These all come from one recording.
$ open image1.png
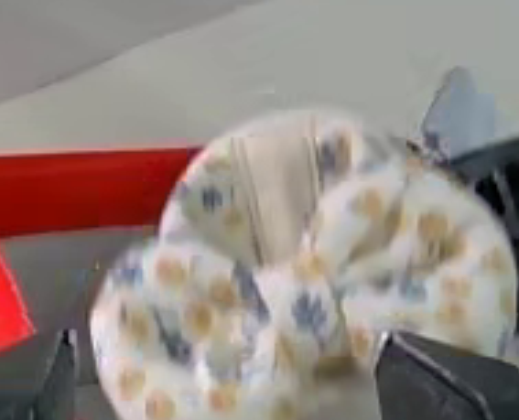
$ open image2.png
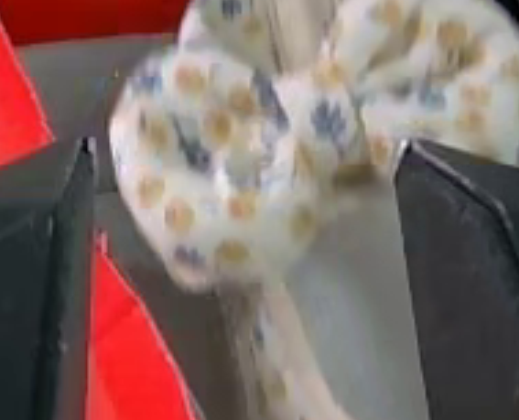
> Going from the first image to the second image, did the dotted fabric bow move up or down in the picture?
Up
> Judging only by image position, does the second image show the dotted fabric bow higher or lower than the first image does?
Higher
